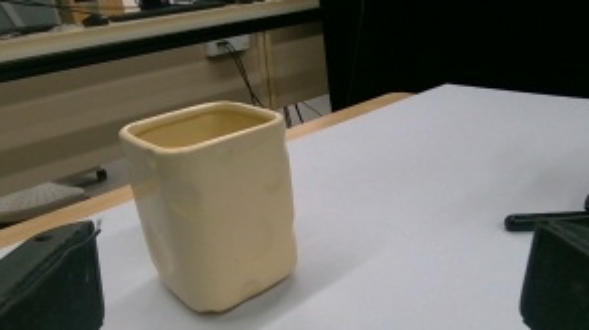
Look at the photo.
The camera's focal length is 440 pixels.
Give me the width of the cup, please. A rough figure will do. About 97 millimetres across.
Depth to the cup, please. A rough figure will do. It's 233 millimetres away.
